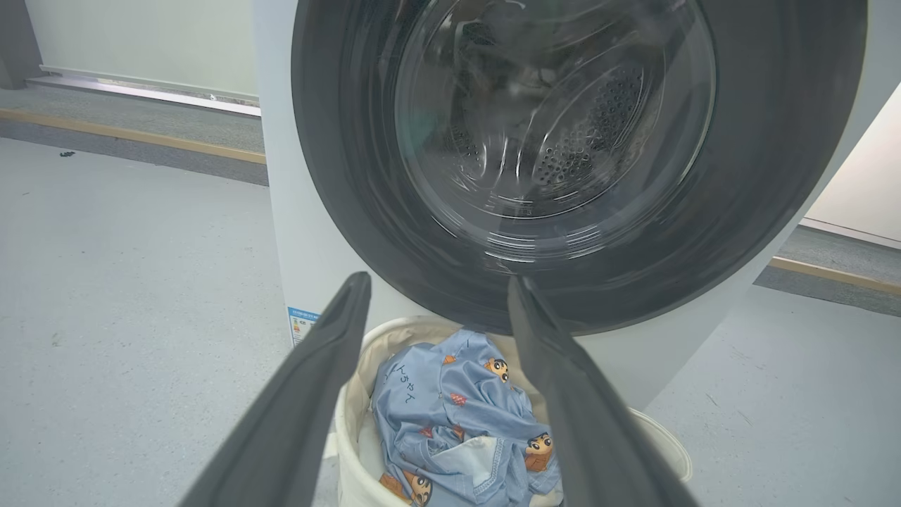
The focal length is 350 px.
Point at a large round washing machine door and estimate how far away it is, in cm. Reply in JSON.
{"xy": [338, 177], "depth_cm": 37.7}
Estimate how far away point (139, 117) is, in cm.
124.4
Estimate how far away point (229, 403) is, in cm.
55.9
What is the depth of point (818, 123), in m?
0.27
